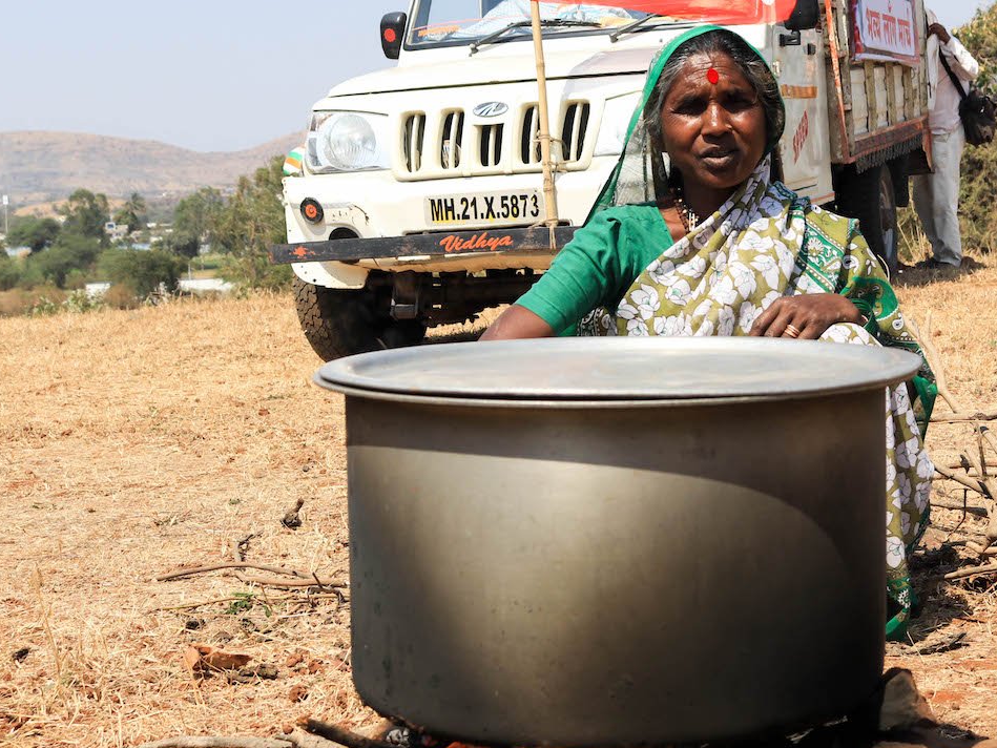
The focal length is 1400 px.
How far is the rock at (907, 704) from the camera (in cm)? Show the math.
Edges: (906, 668), (906, 731)
Actual size ≈ 9.3 cm
Size in pixels = 731 − 668 = 63 px
Distance from the camera = focal length × actual size / size in pixels = 1400 × 9.3 / 63 = 206.7 cm
